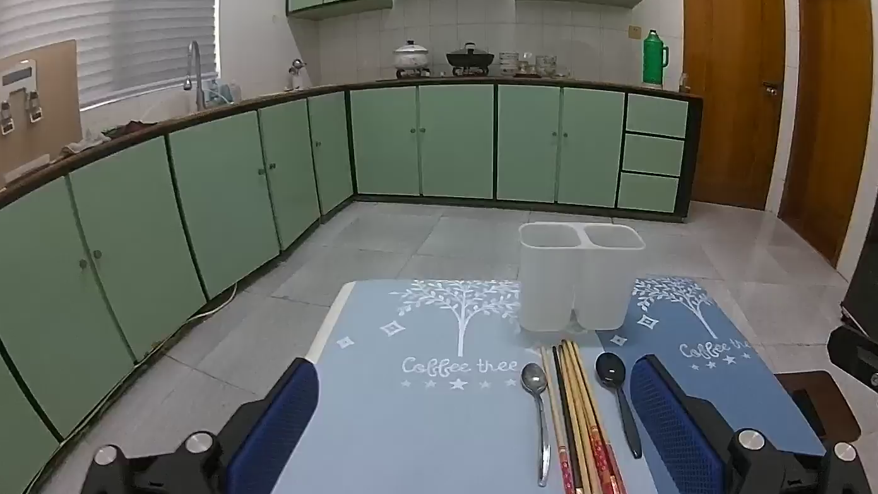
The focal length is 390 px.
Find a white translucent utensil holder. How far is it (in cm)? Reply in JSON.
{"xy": [584, 266], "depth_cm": 44.3}
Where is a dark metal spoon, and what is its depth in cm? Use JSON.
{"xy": [608, 364], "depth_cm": 39.9}
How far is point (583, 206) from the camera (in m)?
2.23
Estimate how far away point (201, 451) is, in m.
0.06
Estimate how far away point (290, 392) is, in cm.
9.0
